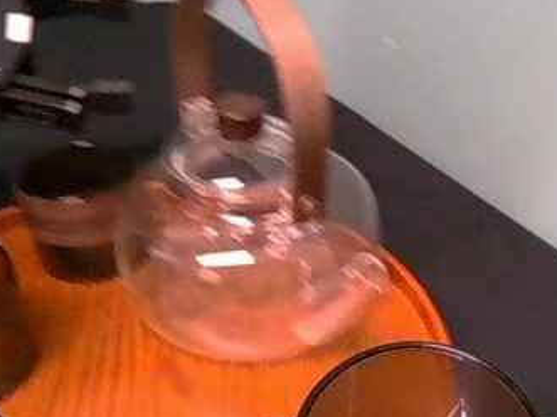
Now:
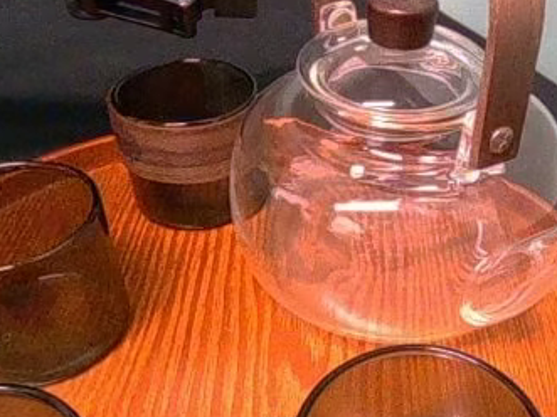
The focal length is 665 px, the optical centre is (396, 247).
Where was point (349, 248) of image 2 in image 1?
[213, 290]
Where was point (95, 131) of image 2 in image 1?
[0, 204]
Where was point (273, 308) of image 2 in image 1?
[156, 340]
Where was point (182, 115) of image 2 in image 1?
[75, 191]
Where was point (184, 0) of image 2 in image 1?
[72, 107]
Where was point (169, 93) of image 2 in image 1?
[65, 172]
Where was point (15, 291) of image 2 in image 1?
out of view
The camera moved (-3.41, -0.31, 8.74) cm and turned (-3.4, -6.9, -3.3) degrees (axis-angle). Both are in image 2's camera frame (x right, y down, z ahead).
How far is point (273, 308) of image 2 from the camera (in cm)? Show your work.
In image 1: (156, 340)
Lens distortion: small
With the camera's turn undone = (156, 340) rotated by (3.4, 6.9, 3.3) degrees = (241, 286)
Parallax in x = 241 − 273 = -32 px
Pixels from centre = 241 − 396 = -155 px
Depth = (focal length × move right − pixels from centre × move ahead) / parallax = (665 × (-3.41) − (-155) × 8.74) / (-32) = (-2267.65 − (-1354.7)) / (-32) = -912.95 / (-32) = 28.5 cm
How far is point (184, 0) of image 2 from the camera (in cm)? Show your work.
In image 1: (72, 107)
Lens distortion: small
With the camera's turn undone = (72, 107) rotated by (3.4, 6.9, 3.3) degrees = (171, 57)
Parallax in y = 57 − 0 = 57 px
Pixels from centre = 57 − 247 = -190 px
Depth = (focal length × move down − pixels from centre × move ahead) / parallax = (665 × (-0.31) − (-190) × 8.74) / 57 = (-206.15 − (-1660.6)) / 57 = 1454.45 / 57 = 25.5 cm
